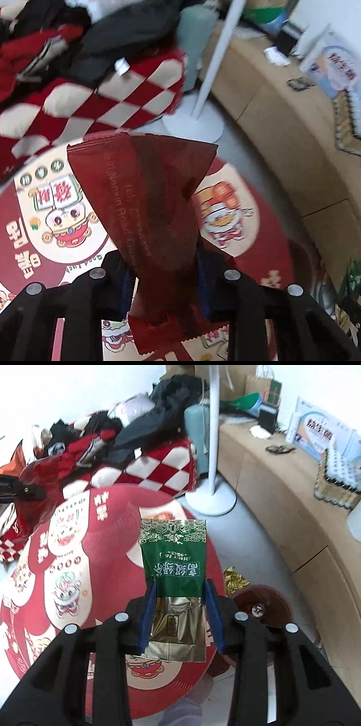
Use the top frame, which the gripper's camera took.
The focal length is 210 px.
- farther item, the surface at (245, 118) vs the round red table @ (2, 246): the surface at (245, 118)
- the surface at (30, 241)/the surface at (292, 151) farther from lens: the surface at (292, 151)
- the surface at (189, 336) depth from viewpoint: 10 cm
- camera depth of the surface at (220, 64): 68 cm
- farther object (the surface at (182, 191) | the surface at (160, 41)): the surface at (160, 41)
